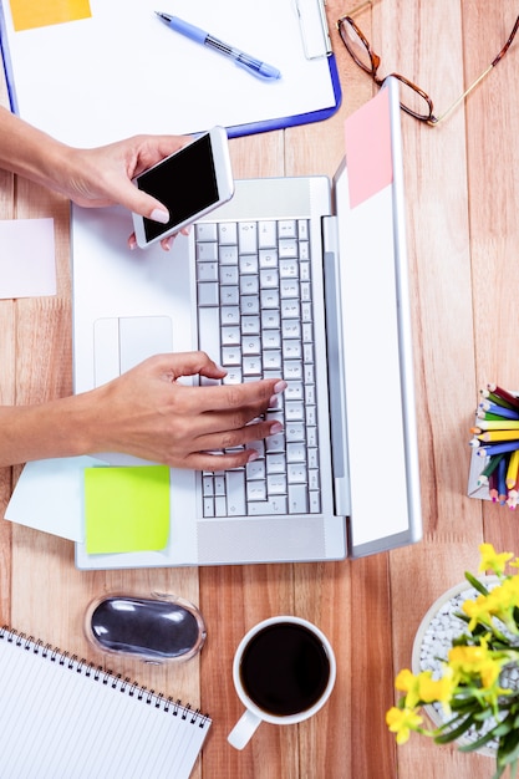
1. Would you mind estimating how wide the laptop at (x=281, y=336) is?
Around 35.0 cm across.
2. Grasp planning: width of the white mug at (x=280, y=675)?
My estimate is 9.3 cm.
3. Could a parallel gripper set to 10 cm close around the smartphone at (x=187, y=184)? Answer yes or no.
Yes
4. Compare the real-world size of the computer mouse at (x=146, y=627) and the laptop keyboard at (x=260, y=349). Which is larger?
That's the laptop keyboard.
5. Would a 4 cm slot accommodate the computer mouse at (x=146, y=627) widthwise? Answer yes or no.
No
6. From this photo, how wide is the blue pen at (x=220, y=47)?
roughly 0.9 cm
